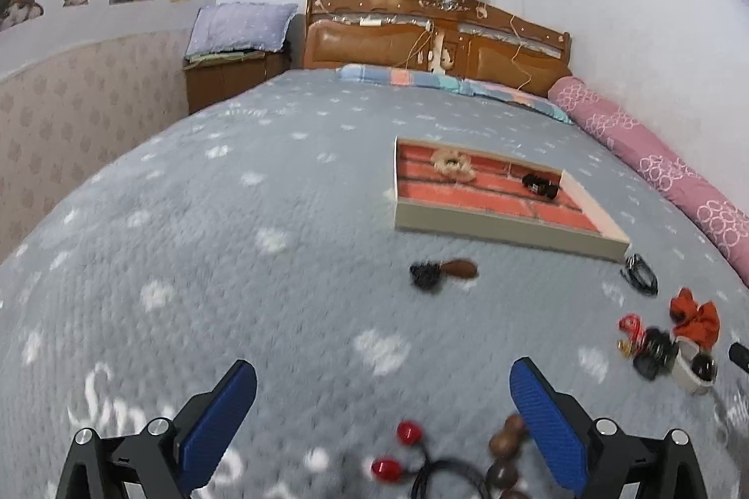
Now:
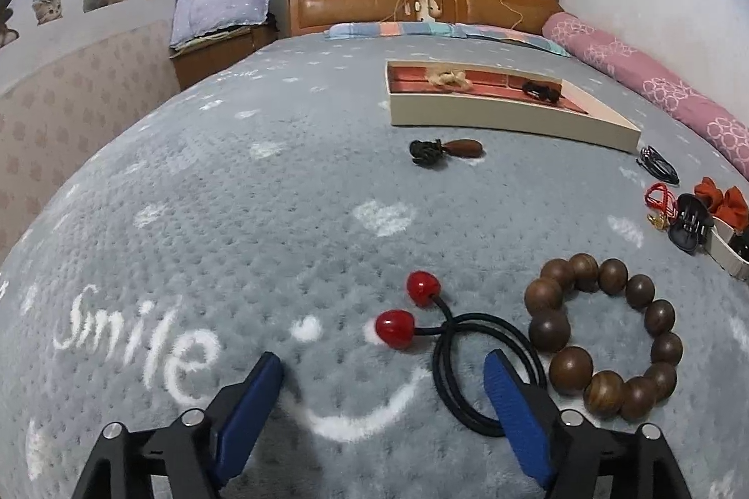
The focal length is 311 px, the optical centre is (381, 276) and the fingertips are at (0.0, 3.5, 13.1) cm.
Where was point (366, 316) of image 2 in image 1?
[363, 454]
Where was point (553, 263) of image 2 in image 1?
[516, 418]
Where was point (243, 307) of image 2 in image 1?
[261, 433]
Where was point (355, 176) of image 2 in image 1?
[357, 296]
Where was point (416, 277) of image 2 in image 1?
[404, 426]
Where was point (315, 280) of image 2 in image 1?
[321, 416]
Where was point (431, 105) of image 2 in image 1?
[433, 215]
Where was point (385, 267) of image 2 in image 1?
[379, 407]
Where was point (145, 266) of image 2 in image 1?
[159, 363]
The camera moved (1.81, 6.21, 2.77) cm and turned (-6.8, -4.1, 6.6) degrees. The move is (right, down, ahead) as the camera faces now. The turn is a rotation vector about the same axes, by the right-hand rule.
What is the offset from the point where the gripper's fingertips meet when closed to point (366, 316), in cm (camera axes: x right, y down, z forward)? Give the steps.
Same point in image 1: (363, 454)
Lens distortion: too large to triangulate
Depth ≈ 13.5 cm
Right of the camera = (x - centre x) × depth / focal length = (366 - 381) × 13.5 / 311 = -0.7 cm
Down from the camera = (y - centre y) × depth / focal length = (316 - 276) × 13.5 / 311 = 1.7 cm
Offset = (right, down, depth) - fingertips = (-0.7, 1.7, 13.5) - (0.0, 3.5, 13.1) = (-0.7, -1.8, 0.4) cm
If I closed now, would that point be between the fingertips? maybe
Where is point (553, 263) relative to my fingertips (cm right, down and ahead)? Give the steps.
Same point in image 1: (516, 418)
Lens distortion: too large to triangulate
Depth ≈ 13.7 cm
Right of the camera ≈ 8.5 cm
Down from the camera ≈ -0.6 cm
Offset = (right, down, depth) - fingertips = (8.5, -0.6, 13.7) - (0.0, 3.5, 13.1) = (8.5, -4.1, 0.6) cm
If I closed now, would that point be between the fingertips? no
